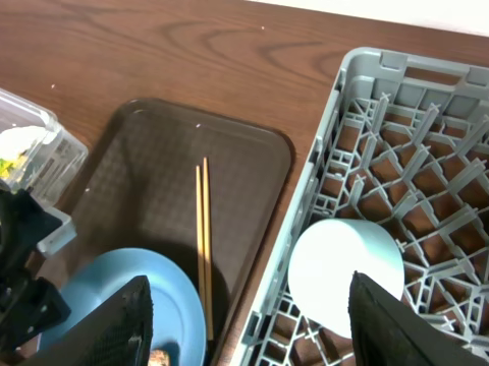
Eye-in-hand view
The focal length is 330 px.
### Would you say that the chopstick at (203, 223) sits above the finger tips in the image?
Yes

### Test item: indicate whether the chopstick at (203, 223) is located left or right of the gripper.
Left

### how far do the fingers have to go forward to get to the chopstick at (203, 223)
0.311 meters

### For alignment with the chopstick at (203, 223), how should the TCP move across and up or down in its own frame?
Left 0.070 meters, then down 0.166 meters

